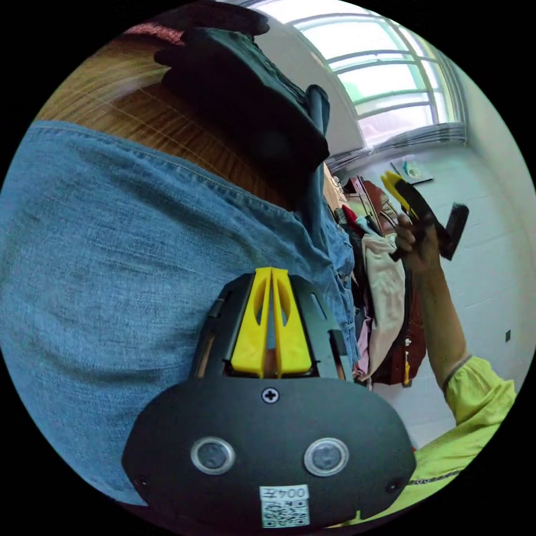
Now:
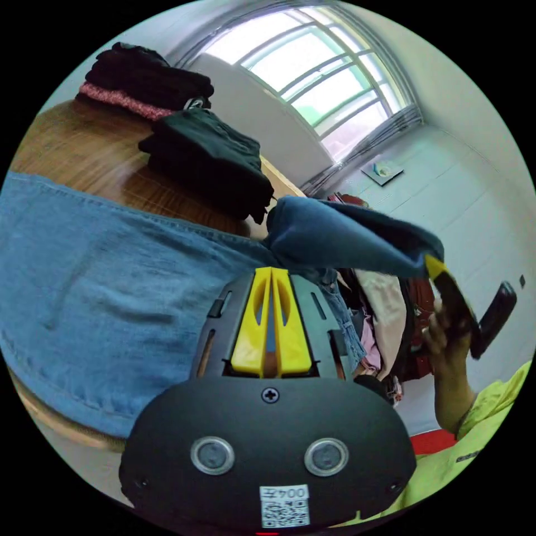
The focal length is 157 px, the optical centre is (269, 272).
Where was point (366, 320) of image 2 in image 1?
[366, 321]
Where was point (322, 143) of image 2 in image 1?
[359, 123]
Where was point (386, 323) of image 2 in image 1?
[384, 330]
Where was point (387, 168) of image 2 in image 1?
[417, 170]
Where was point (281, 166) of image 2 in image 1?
hidden
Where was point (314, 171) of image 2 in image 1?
[342, 147]
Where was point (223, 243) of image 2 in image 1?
[249, 211]
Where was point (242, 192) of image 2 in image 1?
[287, 143]
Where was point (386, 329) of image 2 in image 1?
[381, 336]
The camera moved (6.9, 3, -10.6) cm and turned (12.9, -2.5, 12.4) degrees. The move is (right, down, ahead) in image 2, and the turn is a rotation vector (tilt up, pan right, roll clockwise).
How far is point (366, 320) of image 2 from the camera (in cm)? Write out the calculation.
In image 1: (366, 321)
Lens distortion: too large to triangulate
Estimated depth ≈ 72.3 cm
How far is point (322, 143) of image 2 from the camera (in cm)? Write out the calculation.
In image 1: (359, 123)
Lens distortion: too large to triangulate
Estimated depth ≈ 224.2 cm
